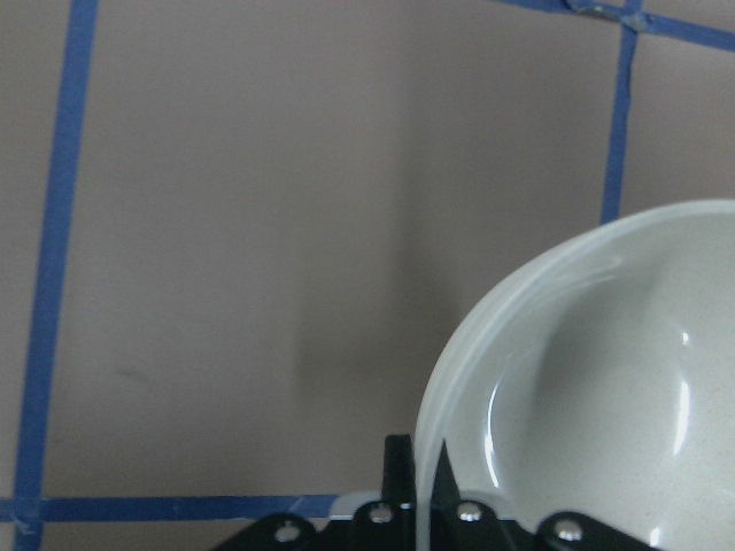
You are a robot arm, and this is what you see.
**Which of these two is further from the camera: the spot at (685, 318), the spot at (173, 280)?**
The spot at (173, 280).

**Camera distance of the spot at (587, 256)? Report lengths in centimeters.**
About 16.6 cm.

**Checking: how far is the spot at (77, 226) from my camera right now? Report lengths in centimeters.**
About 20.9 cm.

**Give me the depth of the spot at (675, 231). Report lengths in centimeters.**
About 15.0 cm.

